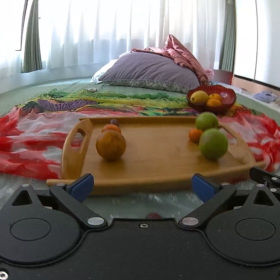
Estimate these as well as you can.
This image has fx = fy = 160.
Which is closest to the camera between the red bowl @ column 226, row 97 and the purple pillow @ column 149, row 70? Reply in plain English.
The red bowl is in front.
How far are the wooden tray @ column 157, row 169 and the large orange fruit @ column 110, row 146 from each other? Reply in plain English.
3 inches
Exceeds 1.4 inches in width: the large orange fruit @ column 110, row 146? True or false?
true
